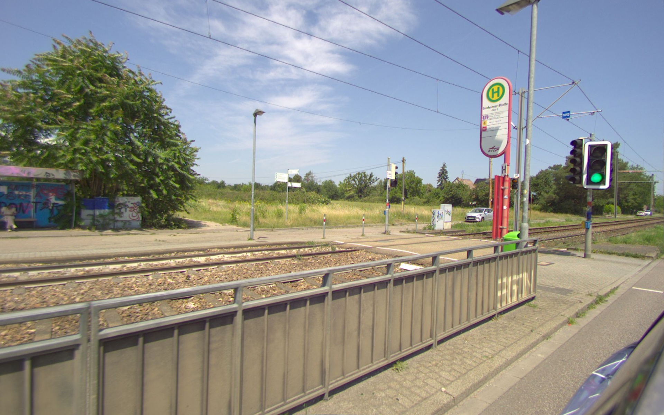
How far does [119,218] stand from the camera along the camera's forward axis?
52.7ft

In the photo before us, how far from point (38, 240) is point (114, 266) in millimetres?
6882

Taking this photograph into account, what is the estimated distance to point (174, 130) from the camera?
1796 cm

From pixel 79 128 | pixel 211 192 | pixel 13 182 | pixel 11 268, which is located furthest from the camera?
pixel 211 192

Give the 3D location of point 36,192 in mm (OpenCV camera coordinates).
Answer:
(-12189, -457, 14353)

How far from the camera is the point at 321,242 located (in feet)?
42.2

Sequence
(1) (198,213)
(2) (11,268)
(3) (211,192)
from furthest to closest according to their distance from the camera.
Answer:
(3) (211,192) > (1) (198,213) > (2) (11,268)

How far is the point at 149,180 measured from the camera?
16.6 metres

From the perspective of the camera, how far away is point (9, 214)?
13.7 meters

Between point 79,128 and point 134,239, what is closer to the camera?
point 134,239

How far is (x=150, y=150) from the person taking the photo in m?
16.2

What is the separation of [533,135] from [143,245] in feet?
35.4

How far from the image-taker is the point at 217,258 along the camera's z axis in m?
9.50

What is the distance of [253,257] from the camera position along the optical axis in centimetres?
998

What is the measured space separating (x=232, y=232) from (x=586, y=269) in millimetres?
14785

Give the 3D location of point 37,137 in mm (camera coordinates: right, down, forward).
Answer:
(-12943, -2821, 15316)

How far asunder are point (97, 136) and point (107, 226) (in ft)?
13.3

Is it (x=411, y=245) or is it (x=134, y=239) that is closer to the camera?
(x=411, y=245)

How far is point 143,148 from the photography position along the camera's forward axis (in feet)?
51.2

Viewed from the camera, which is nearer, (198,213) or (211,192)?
(198,213)

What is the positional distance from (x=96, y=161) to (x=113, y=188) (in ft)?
7.44

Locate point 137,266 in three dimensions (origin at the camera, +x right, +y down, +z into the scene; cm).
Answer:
(-455, 146, 823)

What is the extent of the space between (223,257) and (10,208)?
10.4 meters
